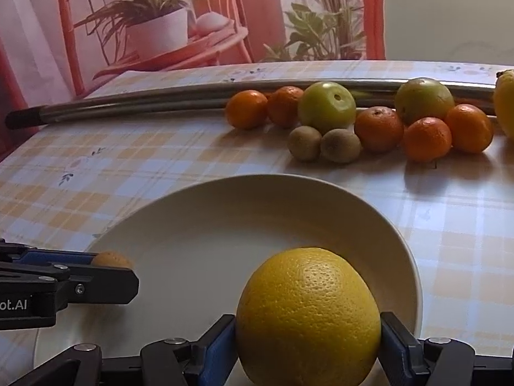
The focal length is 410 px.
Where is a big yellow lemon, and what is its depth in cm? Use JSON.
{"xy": [309, 325], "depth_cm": 11.2}
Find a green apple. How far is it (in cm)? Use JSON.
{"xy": [327, 107], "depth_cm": 31.1}
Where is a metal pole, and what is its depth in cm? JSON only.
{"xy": [134, 105], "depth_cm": 45.0}
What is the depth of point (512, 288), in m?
0.194
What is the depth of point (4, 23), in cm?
53.0
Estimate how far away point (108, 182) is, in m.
0.346
